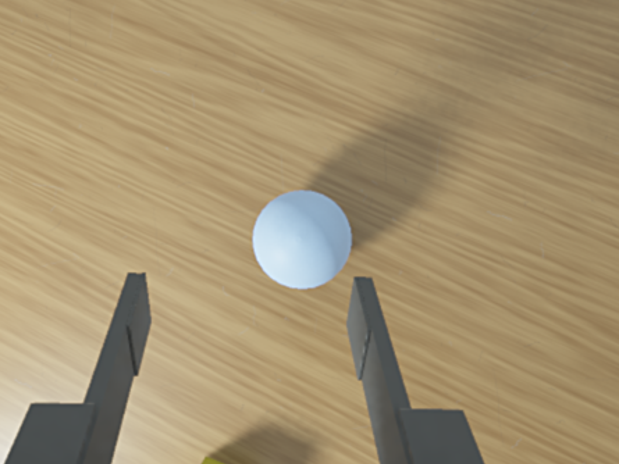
**Question:** Quick sanity check: the ball at (302, 239) more than 10 cm out from the camera? (Y/N)
**Answer:** Y

**Question:** Quick sanity check: pixel (601, 191) more than 10 cm out from the camera? (Y/N)
**Answer:** Y

**Question:** Quick sanity check: pixel (374, 85) more than 10 cm out from the camera? (Y/N)
**Answer:** Y

**Question:** Quick sanity check: pixel (302, 24) more than 30 cm out from the camera? (Y/N)
**Answer:** N

**Question:** Quick sanity check: pixel (163, 431) more than 10 cm out from the camera? (Y/N)
**Answer:** Y

**Question:** Quick sanity check: pixel (348, 43) more than 9.8 cm out from the camera? (Y/N)
**Answer:** Y

**Question:** Work out how far pixel (431, 239) is from the camera's viewpoint. Answer in centimeters.
**Answer:** 22 cm

**Question:** depth from camera for pixel (54, 257)
Answer in centimeters.
**Answer:** 23 cm

